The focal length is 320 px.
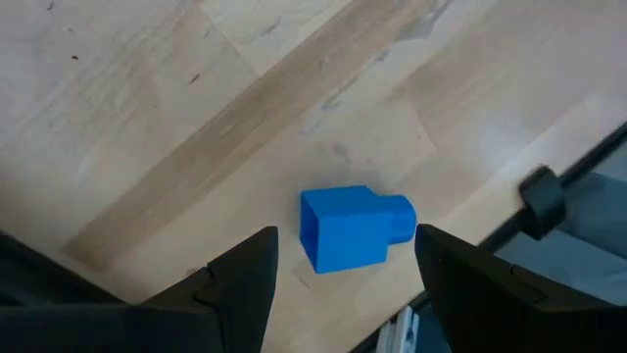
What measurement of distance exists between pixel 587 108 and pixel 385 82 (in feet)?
0.559

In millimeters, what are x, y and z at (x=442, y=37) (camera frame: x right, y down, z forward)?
(68, -76, 170)

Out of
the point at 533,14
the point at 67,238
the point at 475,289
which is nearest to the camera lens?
the point at 475,289

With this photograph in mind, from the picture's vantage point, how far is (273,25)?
14.1 centimetres

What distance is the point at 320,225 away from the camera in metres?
0.146

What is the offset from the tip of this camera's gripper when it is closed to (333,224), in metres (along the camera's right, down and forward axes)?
(-0.002, 0.002, 0.039)

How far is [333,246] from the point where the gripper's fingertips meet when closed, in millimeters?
45

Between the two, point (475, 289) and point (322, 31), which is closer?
point (475, 289)

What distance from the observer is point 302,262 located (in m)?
0.196

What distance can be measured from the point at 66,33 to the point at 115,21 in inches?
0.70

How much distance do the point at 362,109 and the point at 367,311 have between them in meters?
0.149

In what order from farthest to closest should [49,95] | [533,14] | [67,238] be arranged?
[533,14] → [67,238] → [49,95]

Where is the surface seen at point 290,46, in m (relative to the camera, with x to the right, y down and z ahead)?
(-0.012, -0.062, 0.146)

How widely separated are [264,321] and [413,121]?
140mm

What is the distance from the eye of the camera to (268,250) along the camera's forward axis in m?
0.090

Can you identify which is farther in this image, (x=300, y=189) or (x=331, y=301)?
(x=331, y=301)

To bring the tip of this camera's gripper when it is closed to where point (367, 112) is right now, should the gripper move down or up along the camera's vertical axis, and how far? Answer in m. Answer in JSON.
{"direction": "up", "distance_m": 0.056}

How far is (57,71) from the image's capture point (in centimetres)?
12.2

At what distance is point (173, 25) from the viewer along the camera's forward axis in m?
0.129

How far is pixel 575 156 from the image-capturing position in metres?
0.244

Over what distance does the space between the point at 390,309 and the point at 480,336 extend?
183 mm

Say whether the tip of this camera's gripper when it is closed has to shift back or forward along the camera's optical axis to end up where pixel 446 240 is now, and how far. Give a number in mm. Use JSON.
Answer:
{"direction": "back", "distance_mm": 20}

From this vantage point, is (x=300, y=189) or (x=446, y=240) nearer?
(x=446, y=240)

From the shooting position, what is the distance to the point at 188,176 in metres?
0.153

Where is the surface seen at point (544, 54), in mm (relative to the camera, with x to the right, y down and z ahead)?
(143, -78, 196)

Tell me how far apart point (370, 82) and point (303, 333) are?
0.561ft

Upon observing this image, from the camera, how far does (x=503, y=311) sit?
63 mm
